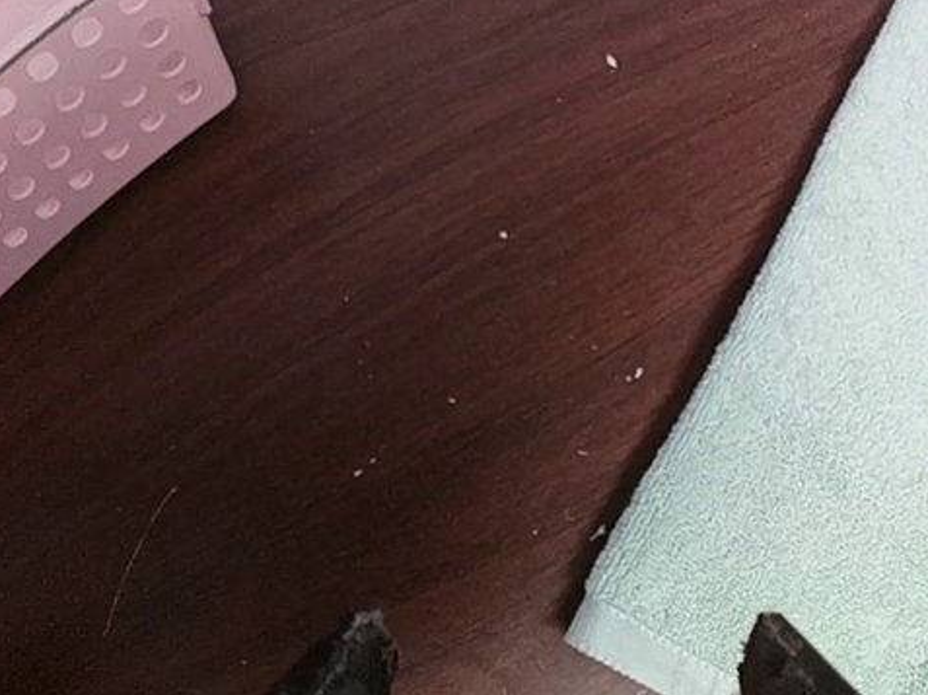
Tell me whether the jaws would still fall short of the light blue towel @ (831, 485) once pushed 1 inch along their axis.
Yes.

Tell me whether the jaws would still fall short of the pink perforated basket @ (69, 59) once pushed 2.2 inches along their axis.
Yes.

Within 2 inches, is the end effector aimed at the light blue towel @ (831, 485)?
No.

left/right distance from the fingertips to the pink perforated basket @ (69, 59)
Left by 5.1 inches.

Is the pink perforated basket @ (69, 59) higher or lower than the gripper's aim point in the wrist camera, and by what distance?
Up by 3.7 inches.

